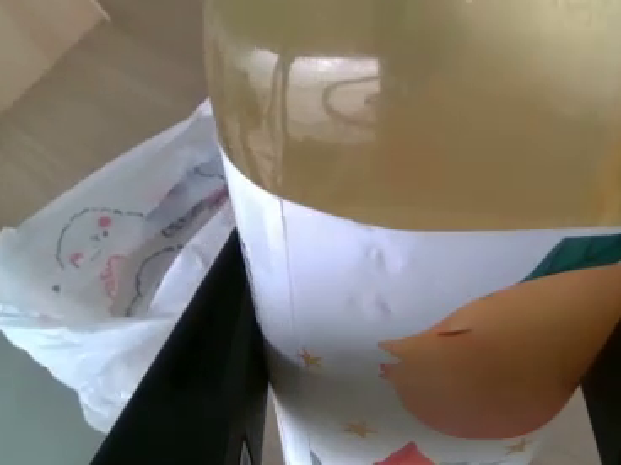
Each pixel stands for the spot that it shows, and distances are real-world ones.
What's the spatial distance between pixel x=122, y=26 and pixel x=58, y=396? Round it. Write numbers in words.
One hundred two centimetres
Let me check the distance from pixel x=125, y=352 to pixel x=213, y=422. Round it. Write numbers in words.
Twenty-nine centimetres
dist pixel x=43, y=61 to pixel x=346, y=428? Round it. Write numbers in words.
Eighty-one centimetres
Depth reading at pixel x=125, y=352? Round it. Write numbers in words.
Thirty-four centimetres
